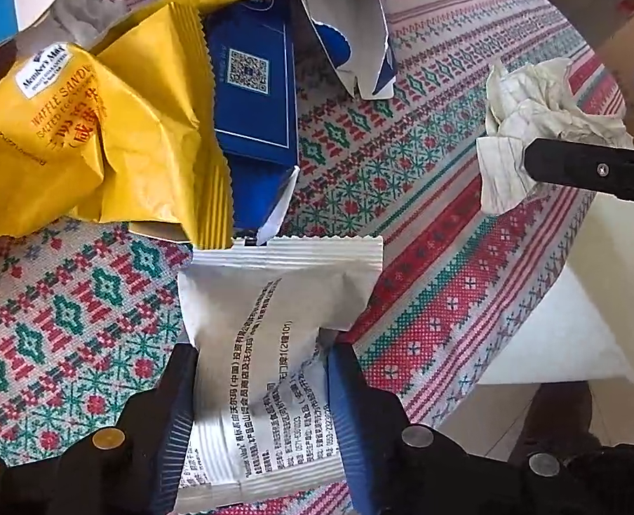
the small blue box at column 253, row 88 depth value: 130 millimetres
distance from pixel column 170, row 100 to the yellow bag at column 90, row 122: 34 millimetres
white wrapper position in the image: column 271, row 334
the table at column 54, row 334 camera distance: 127 millimetres
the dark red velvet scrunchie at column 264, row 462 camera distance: not in view
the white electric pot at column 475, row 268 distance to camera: not visible
